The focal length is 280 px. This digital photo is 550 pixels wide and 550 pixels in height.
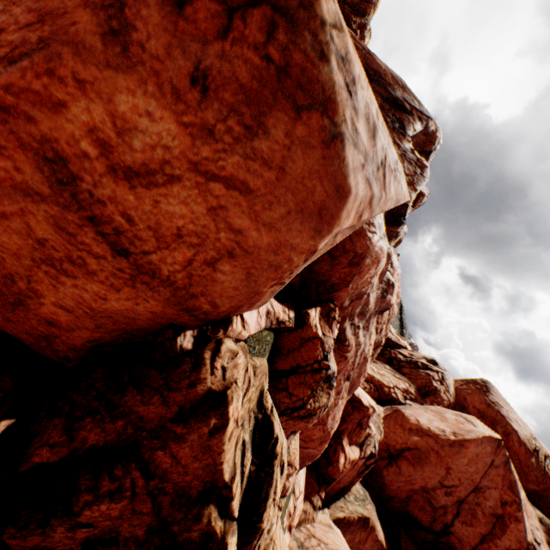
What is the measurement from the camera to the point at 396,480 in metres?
22.4

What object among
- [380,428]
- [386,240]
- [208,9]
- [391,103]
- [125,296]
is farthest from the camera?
[380,428]

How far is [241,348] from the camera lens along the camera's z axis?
11.6 ft

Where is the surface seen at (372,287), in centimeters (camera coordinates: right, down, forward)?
(222, 28, 627)

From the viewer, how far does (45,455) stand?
2189 millimetres

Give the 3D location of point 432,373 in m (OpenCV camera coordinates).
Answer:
(21.49, 13.41, 37.47)

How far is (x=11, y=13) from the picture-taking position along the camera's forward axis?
1870 millimetres

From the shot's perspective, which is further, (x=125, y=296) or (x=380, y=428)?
(x=380, y=428)

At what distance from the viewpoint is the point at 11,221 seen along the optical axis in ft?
6.74

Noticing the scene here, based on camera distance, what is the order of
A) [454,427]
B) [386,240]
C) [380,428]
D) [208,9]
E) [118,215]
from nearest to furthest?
[208,9] < [118,215] < [386,240] < [380,428] < [454,427]

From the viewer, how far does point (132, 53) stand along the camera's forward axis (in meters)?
1.67

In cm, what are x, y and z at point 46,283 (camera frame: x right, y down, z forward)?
(-188, 7, 226)

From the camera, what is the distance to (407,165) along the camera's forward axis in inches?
256

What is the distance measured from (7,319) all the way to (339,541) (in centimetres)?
1862

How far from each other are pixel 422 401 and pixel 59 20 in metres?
42.0

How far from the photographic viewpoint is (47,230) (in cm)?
209

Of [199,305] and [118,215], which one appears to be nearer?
[118,215]

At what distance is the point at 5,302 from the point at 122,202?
1473mm

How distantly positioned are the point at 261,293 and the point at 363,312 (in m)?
4.45

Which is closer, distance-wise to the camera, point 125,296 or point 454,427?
point 125,296

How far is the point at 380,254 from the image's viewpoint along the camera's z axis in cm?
542

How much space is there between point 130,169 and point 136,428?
7.17 ft

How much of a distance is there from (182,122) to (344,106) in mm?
1225
